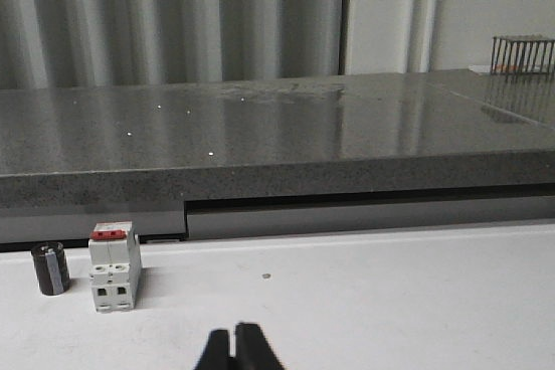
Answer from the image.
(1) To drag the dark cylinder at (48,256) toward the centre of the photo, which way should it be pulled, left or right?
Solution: right
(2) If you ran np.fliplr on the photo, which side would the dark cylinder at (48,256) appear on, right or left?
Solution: right
